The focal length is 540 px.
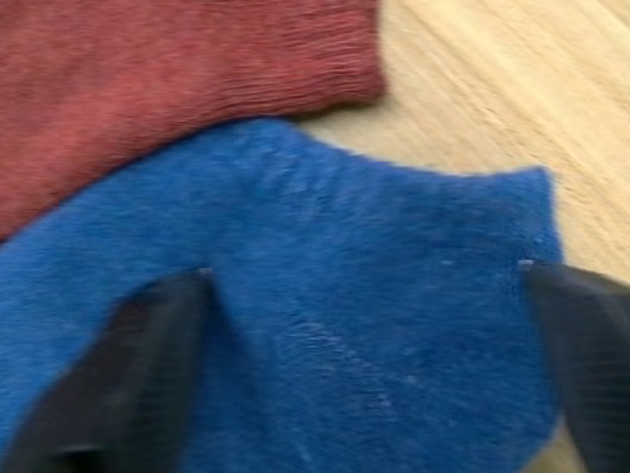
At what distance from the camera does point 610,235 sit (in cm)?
11.7

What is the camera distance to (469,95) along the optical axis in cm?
12.1

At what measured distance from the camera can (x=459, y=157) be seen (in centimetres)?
11.7

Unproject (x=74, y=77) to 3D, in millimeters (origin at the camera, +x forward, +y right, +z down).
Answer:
(111, -50, -33)

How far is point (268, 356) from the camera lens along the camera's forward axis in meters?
0.10

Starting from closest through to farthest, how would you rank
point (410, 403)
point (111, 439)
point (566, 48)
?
point (111, 439)
point (410, 403)
point (566, 48)

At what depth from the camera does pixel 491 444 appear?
0.10m

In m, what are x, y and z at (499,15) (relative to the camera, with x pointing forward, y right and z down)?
(0.125, 0.044, -0.052)

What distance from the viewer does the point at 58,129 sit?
10.8 centimetres

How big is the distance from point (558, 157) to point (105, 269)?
9.9 cm

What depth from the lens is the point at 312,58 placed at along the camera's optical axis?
112 millimetres

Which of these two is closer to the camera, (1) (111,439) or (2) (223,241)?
(1) (111,439)

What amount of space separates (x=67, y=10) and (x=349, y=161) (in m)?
0.07

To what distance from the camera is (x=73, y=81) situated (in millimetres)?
111

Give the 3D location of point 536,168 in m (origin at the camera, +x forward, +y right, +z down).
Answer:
(0.113, 0.047, -0.014)

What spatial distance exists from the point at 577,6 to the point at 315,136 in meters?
0.07

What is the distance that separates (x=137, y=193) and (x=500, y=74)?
0.277ft

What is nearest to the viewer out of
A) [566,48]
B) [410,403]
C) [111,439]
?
[111,439]

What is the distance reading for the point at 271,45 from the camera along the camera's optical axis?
111 mm

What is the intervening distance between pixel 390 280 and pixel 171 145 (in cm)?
5.1

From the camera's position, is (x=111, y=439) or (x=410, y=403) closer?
(x=111, y=439)

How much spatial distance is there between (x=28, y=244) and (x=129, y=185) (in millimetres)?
21
